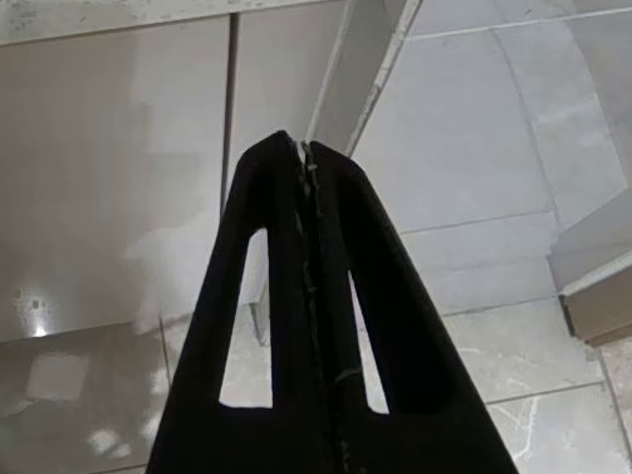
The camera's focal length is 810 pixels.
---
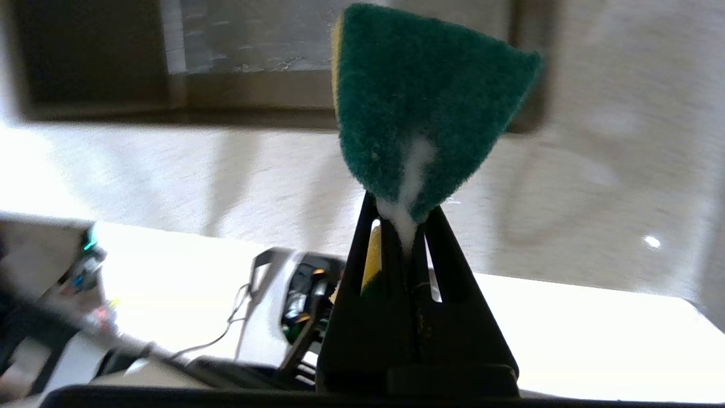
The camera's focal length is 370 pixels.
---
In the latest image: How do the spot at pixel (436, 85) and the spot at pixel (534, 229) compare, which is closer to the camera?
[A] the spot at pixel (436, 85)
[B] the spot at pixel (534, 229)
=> A
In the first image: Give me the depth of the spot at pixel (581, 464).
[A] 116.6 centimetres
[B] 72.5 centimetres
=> A
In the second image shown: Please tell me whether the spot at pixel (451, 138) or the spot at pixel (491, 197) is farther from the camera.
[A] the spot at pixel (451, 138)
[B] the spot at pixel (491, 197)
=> B
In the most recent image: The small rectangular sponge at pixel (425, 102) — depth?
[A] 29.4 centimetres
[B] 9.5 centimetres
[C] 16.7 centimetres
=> B
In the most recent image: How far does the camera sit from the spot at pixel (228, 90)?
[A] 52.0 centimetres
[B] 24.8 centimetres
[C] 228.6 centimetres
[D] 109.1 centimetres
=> A
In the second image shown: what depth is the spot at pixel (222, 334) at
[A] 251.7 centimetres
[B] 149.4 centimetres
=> B
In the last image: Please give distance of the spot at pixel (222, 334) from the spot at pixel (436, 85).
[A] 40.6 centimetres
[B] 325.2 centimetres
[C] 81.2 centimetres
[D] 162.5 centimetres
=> D
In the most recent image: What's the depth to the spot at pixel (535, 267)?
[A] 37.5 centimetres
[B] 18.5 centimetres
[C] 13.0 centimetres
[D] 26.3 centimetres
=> D
